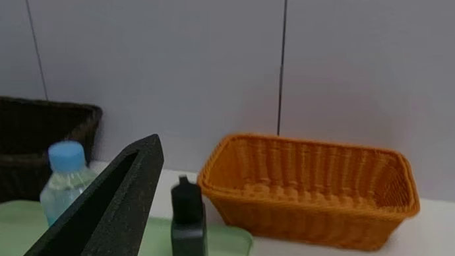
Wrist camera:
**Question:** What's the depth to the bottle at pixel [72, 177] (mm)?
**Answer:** 426 millimetres

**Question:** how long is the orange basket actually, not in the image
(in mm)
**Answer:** 280 millimetres

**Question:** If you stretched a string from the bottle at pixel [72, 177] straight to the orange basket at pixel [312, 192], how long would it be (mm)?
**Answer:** 375 millimetres

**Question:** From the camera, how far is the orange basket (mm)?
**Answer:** 699 millimetres

